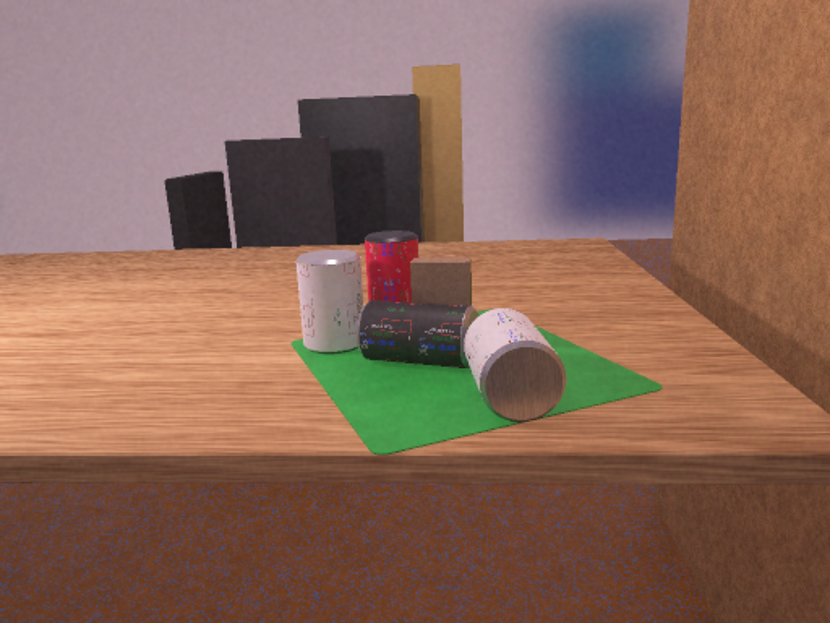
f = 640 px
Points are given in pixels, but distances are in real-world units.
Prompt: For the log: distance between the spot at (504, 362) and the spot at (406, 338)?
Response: 0.16 m

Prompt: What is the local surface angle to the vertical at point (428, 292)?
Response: 0 degrees

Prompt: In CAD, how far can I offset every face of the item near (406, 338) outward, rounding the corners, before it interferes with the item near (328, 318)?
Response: 0.02 m

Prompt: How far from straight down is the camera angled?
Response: 74 degrees

